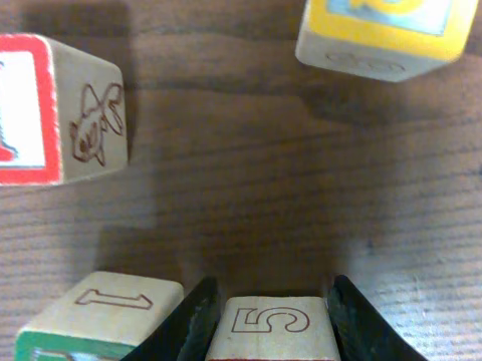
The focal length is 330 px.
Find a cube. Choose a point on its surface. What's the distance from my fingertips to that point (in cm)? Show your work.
Where the fingertips would meet: at (266, 296), depth ≈ 9.5 cm
Cube: at (36, 133), depth ≈ 6.5 cm
Ahead = object depth - fingertip depth = 6.5 - 9.5 = -3.0 cm
Right of the fingertips ≈ -4.6 cm
Down from the fingertips ≈ -4.3 cm
Straight-line distance = √(ahead² + right² + down²) = √((-3.0)² + (-4.6)² + (-4.3)²) = 7.0 cm
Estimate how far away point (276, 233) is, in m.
0.098
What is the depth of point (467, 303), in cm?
10.0
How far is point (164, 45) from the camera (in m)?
0.090
